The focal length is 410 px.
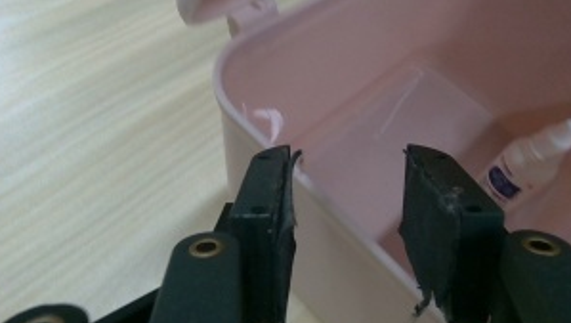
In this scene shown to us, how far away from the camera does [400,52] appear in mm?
298

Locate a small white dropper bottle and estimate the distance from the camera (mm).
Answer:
(529,159), 225 mm

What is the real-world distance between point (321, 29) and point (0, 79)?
22.7 cm

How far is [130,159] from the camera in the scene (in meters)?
0.267

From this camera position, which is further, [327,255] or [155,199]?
[155,199]

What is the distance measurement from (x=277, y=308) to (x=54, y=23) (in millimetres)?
321

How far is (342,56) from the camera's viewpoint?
0.233 m

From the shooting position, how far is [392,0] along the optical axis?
0.228 meters

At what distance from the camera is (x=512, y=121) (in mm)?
300

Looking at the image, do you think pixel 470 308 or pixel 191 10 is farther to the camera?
pixel 191 10

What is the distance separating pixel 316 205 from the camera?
0.401ft

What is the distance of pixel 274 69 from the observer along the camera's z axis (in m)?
0.189

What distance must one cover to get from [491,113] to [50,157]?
1.021 feet

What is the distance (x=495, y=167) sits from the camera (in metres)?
0.249

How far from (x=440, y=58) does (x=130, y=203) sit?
25.0 cm

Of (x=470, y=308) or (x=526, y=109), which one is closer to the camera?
(x=470, y=308)

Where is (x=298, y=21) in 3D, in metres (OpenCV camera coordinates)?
(0.006, -0.060, 0.176)

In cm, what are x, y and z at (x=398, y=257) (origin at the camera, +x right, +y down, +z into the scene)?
(6.8, 5.7, 24.6)
